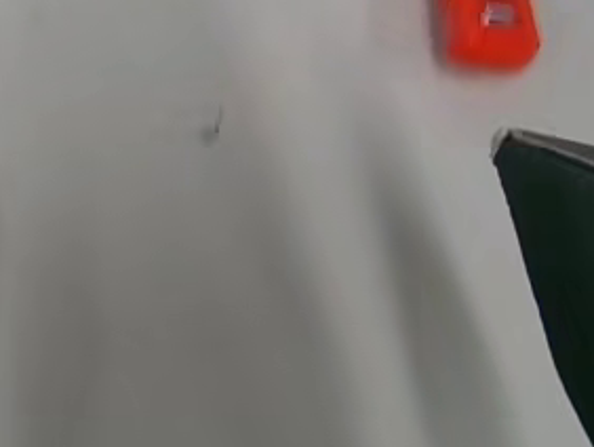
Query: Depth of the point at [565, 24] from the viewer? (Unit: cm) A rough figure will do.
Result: Around 17 cm.
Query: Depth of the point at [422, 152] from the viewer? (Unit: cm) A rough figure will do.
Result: Around 15 cm.
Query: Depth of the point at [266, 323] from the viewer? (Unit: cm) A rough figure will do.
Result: Around 13 cm.
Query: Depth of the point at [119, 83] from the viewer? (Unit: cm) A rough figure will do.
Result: Around 15 cm.
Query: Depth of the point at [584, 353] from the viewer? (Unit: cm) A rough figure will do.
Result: Around 9 cm.
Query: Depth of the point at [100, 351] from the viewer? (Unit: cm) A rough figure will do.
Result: Around 13 cm.
